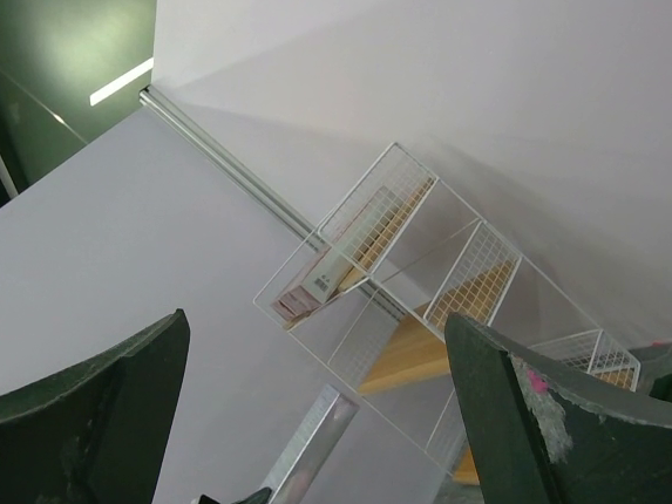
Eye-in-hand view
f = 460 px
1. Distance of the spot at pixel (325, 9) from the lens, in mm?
605 millimeters.
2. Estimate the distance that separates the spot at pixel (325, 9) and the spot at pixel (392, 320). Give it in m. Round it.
0.62 meters.
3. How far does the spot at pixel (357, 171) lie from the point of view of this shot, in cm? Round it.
79 centimeters.
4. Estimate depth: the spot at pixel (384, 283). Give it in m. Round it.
0.96 meters.
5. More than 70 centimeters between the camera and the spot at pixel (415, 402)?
Yes.
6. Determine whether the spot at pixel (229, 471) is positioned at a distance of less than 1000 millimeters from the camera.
Yes.
